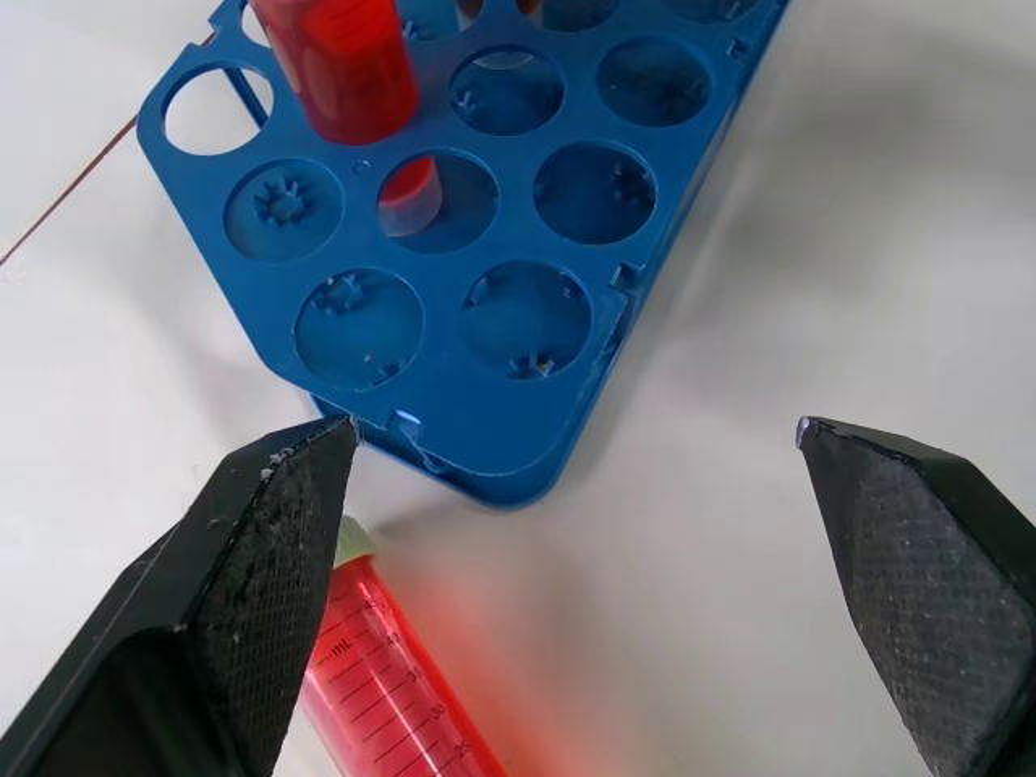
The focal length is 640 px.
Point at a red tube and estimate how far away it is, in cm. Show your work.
Position in the image: (386, 716)
Edges: (320, 734), (433, 664)
Apparent span = √((433 − 320)² + (734 − 664)²) = 133 px
Actual span ≈ 2.6 cm
Distance from the camera = focal length × actual span ÷ apparent span = 640 × 2.6 ÷ 133 = 12.5 cm
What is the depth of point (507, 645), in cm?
15.4
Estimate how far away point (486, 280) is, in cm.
14.1
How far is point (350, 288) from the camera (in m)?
0.150
